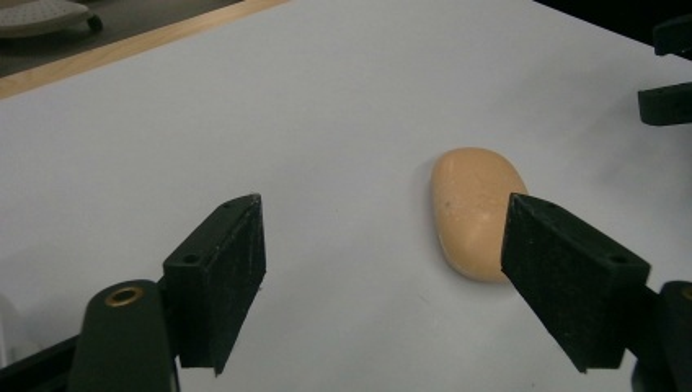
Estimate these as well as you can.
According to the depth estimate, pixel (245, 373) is 6.6 in from the camera.
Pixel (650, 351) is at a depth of 2.5 in.
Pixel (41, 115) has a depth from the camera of 10.9 in.
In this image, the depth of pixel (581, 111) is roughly 11.4 in.
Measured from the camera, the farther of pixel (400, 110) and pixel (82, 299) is pixel (400, 110).
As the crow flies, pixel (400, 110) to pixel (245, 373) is 8.4 in.
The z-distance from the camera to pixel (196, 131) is 10.6 in.
